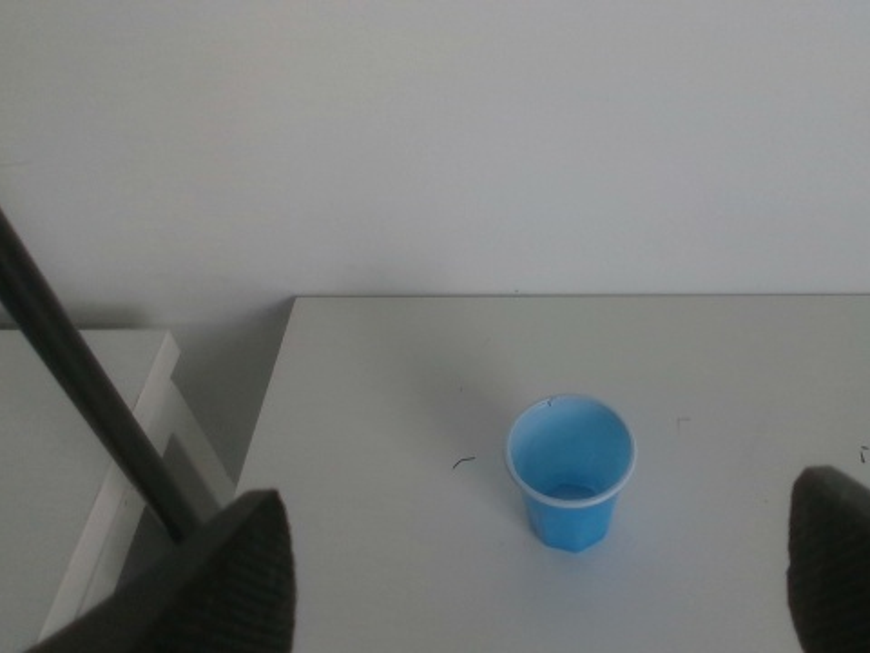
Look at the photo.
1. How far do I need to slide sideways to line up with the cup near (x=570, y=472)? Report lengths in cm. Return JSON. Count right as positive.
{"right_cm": 3}
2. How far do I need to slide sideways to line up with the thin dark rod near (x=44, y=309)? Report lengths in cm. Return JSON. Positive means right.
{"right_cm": -21}
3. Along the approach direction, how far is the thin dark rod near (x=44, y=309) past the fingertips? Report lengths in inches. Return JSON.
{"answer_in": 9}
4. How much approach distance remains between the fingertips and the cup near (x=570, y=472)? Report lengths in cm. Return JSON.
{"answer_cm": 34}
